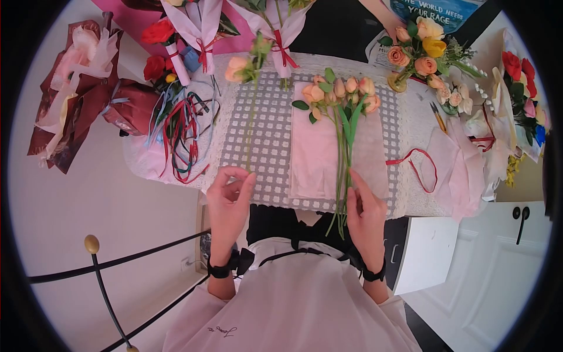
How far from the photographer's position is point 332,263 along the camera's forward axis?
479mm

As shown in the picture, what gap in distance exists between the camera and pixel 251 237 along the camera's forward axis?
70.6 centimetres

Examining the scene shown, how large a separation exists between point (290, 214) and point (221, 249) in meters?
0.524

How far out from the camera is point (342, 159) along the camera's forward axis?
35.8 centimetres

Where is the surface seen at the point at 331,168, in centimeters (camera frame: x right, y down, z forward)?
(10.2, -1.4, 36.1)

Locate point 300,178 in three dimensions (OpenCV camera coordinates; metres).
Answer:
(0.035, 0.005, 0.353)

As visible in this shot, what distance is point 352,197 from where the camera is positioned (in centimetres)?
31.7

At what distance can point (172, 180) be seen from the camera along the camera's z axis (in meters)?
0.405

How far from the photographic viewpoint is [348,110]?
0.352 metres

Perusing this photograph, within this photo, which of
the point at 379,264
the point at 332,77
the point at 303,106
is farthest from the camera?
the point at 303,106

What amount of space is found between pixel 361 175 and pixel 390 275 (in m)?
0.744

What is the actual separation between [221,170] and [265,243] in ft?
1.349

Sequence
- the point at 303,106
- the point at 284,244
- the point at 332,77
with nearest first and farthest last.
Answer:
the point at 332,77
the point at 303,106
the point at 284,244

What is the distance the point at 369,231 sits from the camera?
27.2 centimetres

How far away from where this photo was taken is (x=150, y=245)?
4.882ft

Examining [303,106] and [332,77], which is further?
[303,106]

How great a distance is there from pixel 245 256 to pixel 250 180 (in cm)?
15.9

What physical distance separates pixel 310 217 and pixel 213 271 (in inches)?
21.69

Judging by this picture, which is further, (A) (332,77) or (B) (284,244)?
(B) (284,244)

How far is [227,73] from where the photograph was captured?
0.262m

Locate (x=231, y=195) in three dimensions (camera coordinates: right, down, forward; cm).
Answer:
(-8.9, 3.4, 30.8)

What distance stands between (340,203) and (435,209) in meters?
0.277
